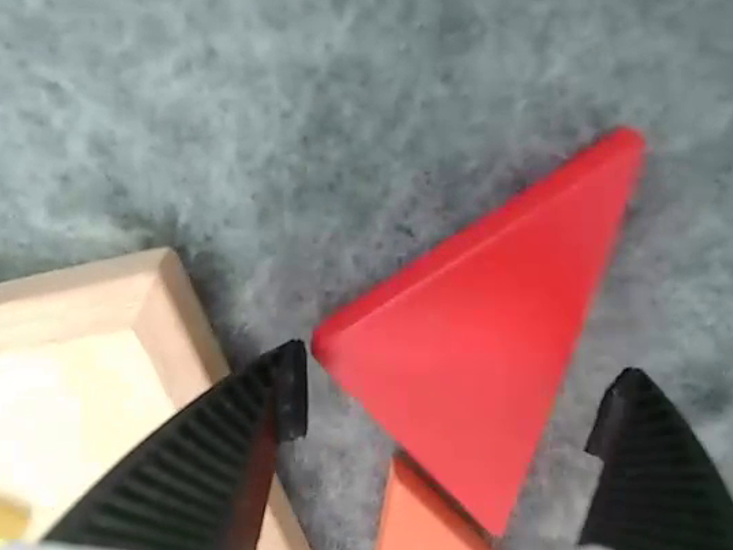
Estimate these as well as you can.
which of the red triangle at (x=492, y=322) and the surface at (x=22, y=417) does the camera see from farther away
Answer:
The surface at (x=22, y=417)
